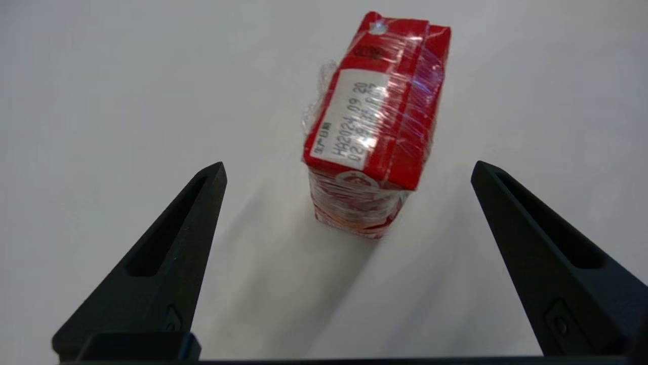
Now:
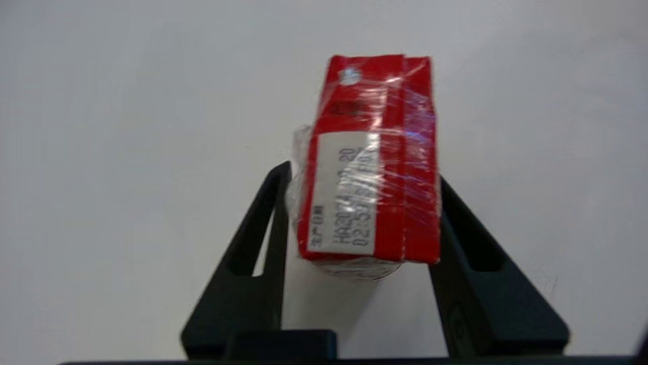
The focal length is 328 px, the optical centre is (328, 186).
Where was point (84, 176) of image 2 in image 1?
[88, 145]
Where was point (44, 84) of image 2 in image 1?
[55, 61]
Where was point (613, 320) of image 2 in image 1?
hidden
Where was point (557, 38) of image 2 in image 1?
[534, 26]
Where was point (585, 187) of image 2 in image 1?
[555, 165]
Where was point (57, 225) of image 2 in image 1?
[63, 189]
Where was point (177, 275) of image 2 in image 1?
hidden
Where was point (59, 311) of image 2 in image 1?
[62, 265]
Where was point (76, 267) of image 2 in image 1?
[79, 227]
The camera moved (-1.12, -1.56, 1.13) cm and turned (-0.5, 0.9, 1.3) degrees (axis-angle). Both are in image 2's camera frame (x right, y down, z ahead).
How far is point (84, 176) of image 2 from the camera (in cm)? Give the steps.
Match in image 1: (88, 145)
Lens distortion: small
Corrected for the turn = (88, 145) rotated by (0.5, -0.9, -1.3) degrees = (79, 147)
Disparity in y = 147 − 176 = -29 px
Pixels from centre = 147 − 186 = -39 px
Depth = (focal length × move down − pixels from centre × move ahead) / disparity = (328 × (-1.56) − (-39) × 1.13) / (-29) = (-511.68 − (-44.07)) / (-29) = -467.61 / (-29) = 16.1 cm
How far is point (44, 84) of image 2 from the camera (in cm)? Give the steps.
Match in image 1: (55, 61)
Lens distortion: small
Corrected for the turn = (55, 61) rotated by (0.5, -0.9, -1.3) degrees = (42, 62)
Disparity in y = 62 − 84 = -22 px
Pixels from centre = 62 − 186 = -124 px
Depth = (focal length × move down − pixels from centre × move ahead) / disparity = (328 × (-1.56) − (-124) × 1.13) / (-22) = (-511.68 − (-140.12)) / (-22) = -371.56 / (-22) = 16.9 cm
